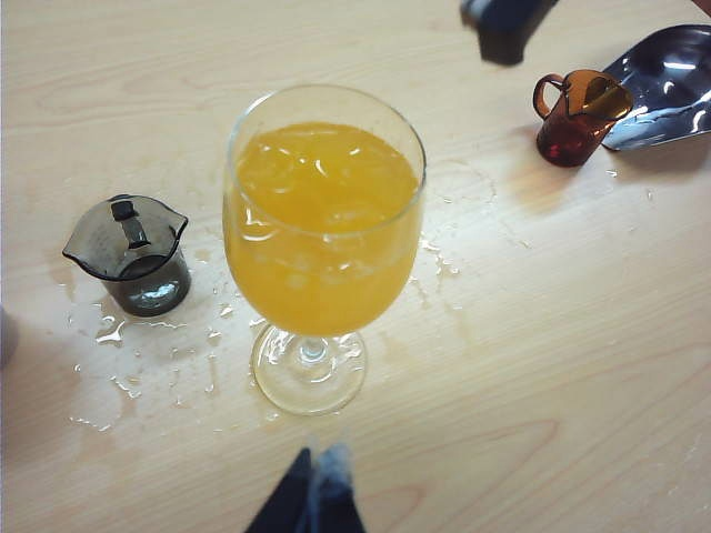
Given the spot at x=308, y=137 and the spot at x=686, y=235, the farther one from the lens is the spot at x=686, y=235.
Ranking the spot at x=117, y=413 and the spot at x=488, y=124 by depth, the farther comes out as the spot at x=488, y=124.
Along the camera's viewing axis, the spot at x=313, y=495 is 294 mm out.
The estimated depth of the spot at x=269, y=297 from the camera is 182 mm.
Along the camera's viewing axis, the spot at x=404, y=230 is 175 mm out.
The spot at x=488, y=124 and the spot at x=404, y=230 sit about 330 mm from each other.
